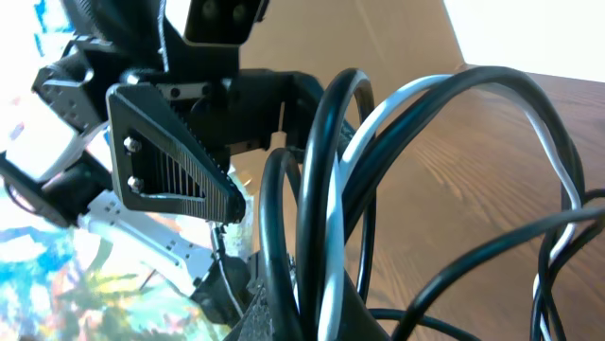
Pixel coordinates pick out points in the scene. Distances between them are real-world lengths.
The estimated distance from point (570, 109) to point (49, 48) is 123.3 cm.
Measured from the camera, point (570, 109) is 55.9 cm away.
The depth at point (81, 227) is 41.4 cm.
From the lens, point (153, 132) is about 13.2 cm away.
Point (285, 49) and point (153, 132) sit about 83.0 cm from each other.
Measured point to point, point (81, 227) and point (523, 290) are 57.4 cm apart.
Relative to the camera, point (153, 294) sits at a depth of 119.2 cm.
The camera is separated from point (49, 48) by 83.1 cm.
